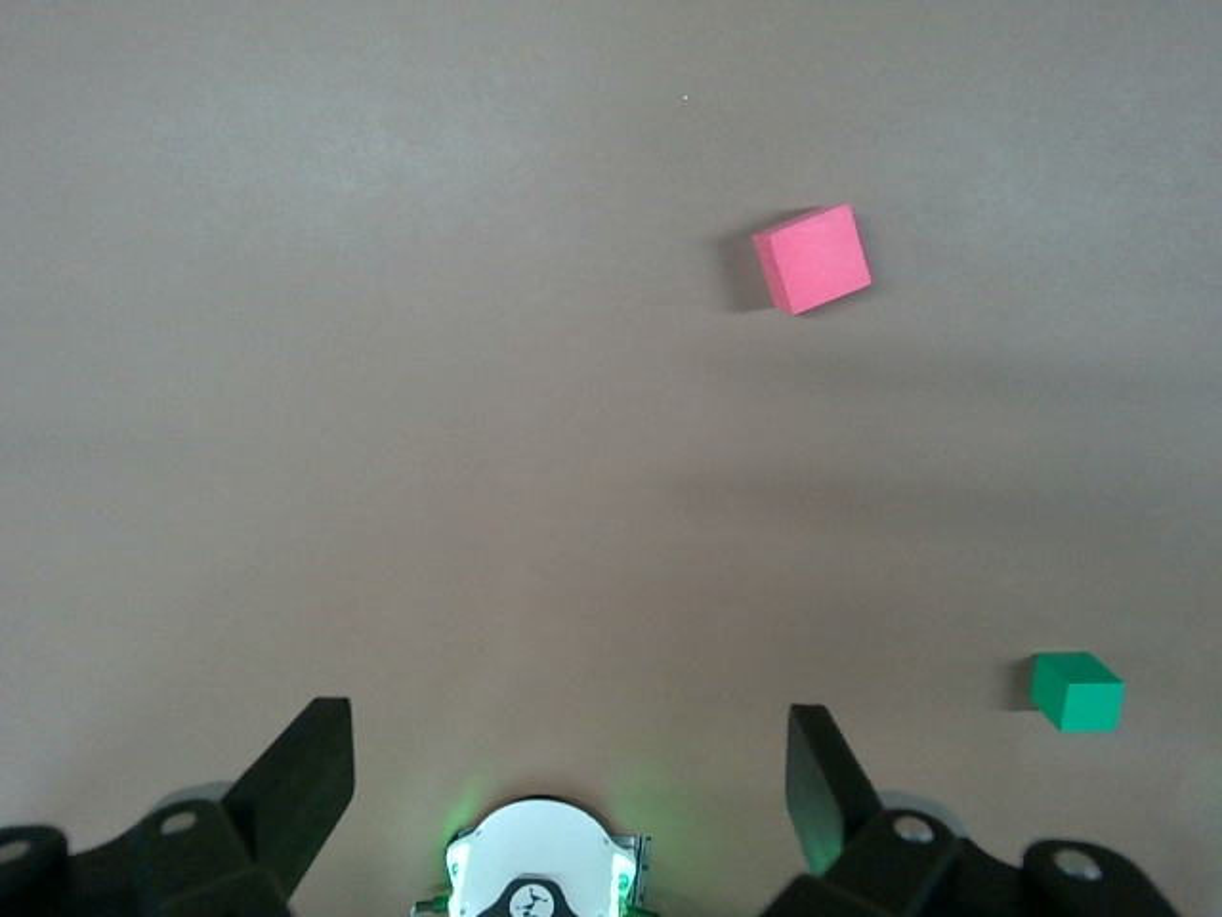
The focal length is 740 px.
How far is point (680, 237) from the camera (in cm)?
57.0
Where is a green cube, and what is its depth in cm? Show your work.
Position in the image: (1079, 696)
Edges: (1077, 652), (1077, 730)
Span in the image = 730 - 652 = 78 px
Actual span ≈ 6.9 cm
Distance from the camera = focal length · actual span / span in the image = 740 · 6.9 / 78 = 65.5 cm
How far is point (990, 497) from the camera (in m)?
0.63
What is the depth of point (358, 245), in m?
0.57
